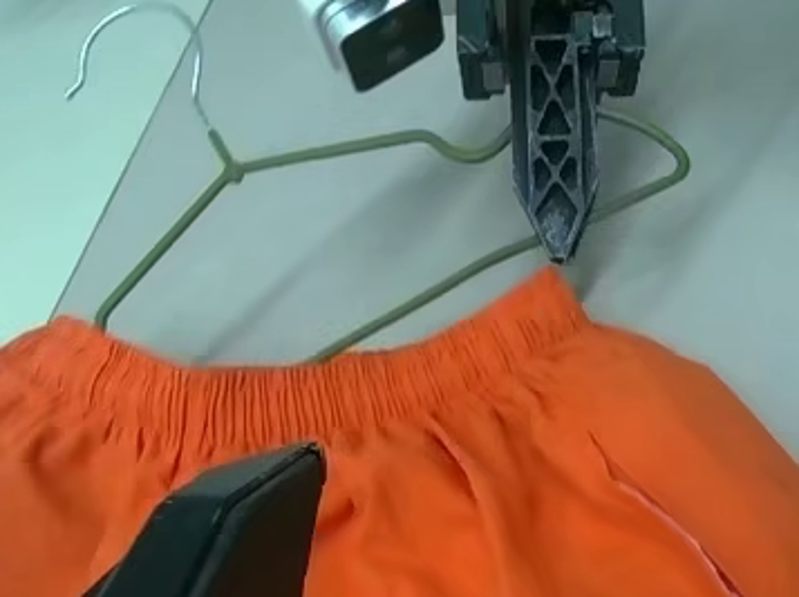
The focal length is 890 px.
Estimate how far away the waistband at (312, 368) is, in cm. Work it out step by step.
Real size ≈ 17.9 cm
Opposite edges: (56, 394), (553, 344)
Apparent size = √((553 − 56)² + (394 − 344)²) = 500 px
Distance from the camera = focal length × real size ÷ apparent size = 890 × 17.9 ÷ 500 = 31.9 cm
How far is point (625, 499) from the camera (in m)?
0.247
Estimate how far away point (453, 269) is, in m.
0.347
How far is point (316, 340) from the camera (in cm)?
34.4
